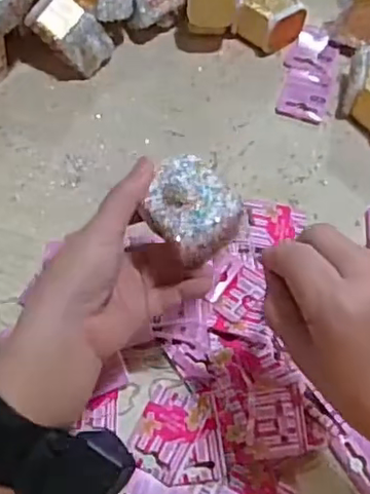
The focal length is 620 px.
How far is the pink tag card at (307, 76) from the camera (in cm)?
63.0
